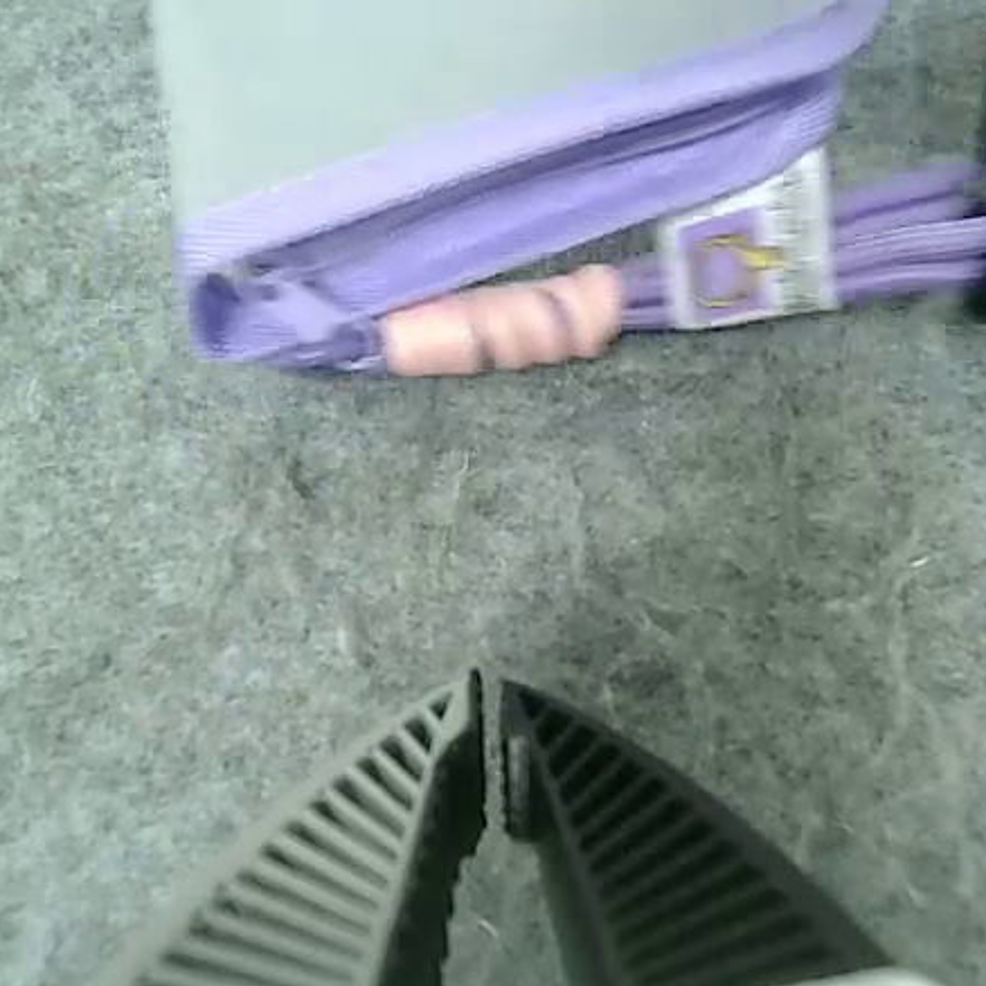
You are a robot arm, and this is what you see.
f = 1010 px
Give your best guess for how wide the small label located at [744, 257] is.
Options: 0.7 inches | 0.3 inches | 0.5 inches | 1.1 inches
1.1 inches
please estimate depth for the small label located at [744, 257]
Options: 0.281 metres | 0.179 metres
0.179 metres
